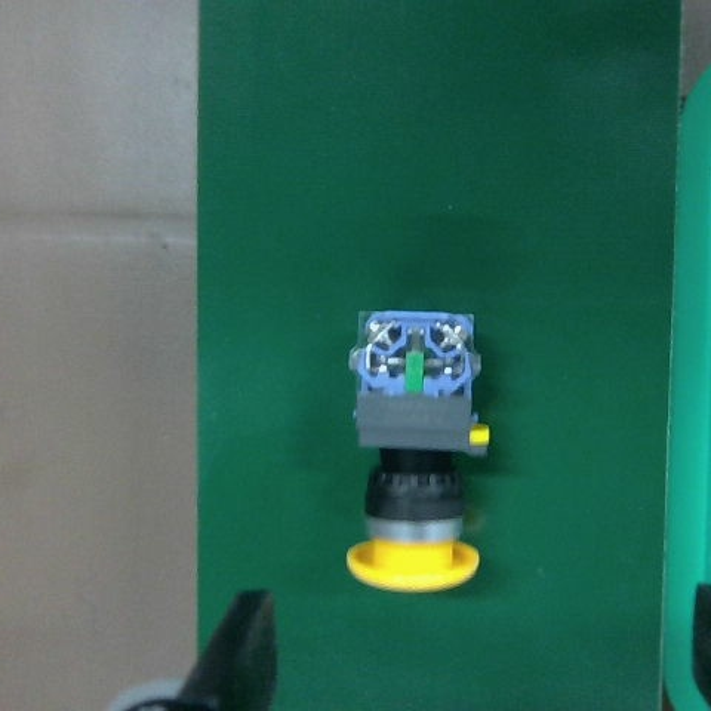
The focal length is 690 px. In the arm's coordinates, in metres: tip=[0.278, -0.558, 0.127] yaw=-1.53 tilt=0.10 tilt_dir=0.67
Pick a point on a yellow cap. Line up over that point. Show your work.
Yellow cap: at (394, 566)
Spot straight below the gripper: (479, 550)
Gap right in the image ≈ -0.024 m
Gap up in the image ≈ 0.000 m
Image right, in the arm's axes = (cos(yaw), sin(yaw)) = (cos(-1.53), sin(-1.53)) = (0.041, -0.999)
Image up, in the arm's axes = (-sin(yaw), cos(yaw)) = (0.999, 0.041)
Move = gap right * image right + gap up * image up = -0.024 * (0.041, -0.999) + 0.000 * (0.999, 0.041) = (-0.001, 0.024) m
Target = tip + move = (0.278, -0.558) + (-0.001, 0.024) = (0.277, -0.534) m
Distance to move = sqrt((-0.001)^2 + 0.024^2) = 0.024 m
Already lined up (within 0.02 m)? 0.024 >= 0.02, so no
